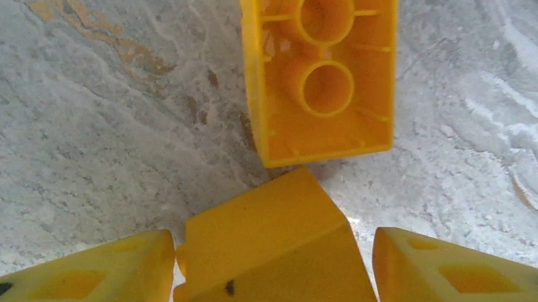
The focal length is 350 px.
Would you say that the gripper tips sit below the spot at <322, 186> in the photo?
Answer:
yes
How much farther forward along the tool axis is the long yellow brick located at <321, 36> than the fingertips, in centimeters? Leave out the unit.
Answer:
0.8
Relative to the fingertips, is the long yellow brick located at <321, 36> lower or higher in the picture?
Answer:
higher
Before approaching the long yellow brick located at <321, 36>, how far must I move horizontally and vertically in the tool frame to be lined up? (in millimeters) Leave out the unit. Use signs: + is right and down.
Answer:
[+11, -54]
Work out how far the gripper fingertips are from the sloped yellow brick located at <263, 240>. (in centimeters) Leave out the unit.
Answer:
1.5
